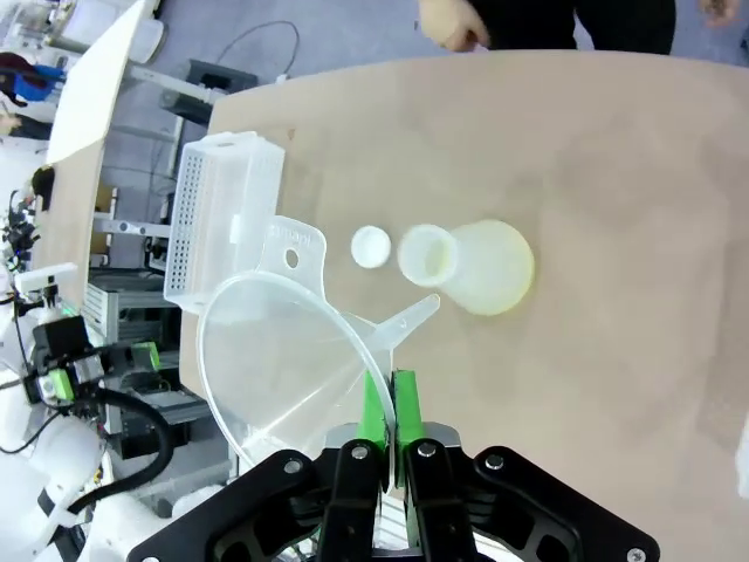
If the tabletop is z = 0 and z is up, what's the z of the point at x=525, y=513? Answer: 36.4 centimetres
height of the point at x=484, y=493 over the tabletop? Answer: 36.2 centimetres
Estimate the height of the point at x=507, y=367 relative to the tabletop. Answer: 0.0 centimetres
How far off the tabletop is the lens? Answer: 45.3 centimetres
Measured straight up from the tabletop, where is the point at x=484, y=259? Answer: 11.8 centimetres
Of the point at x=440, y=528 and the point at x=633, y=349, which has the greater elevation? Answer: the point at x=440, y=528
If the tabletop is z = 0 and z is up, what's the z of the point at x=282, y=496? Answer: 39.0 centimetres
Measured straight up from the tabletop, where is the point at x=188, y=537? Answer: 41.4 centimetres
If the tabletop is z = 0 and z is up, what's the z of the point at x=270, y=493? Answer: 39.3 centimetres
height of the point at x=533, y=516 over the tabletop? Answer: 36.5 centimetres
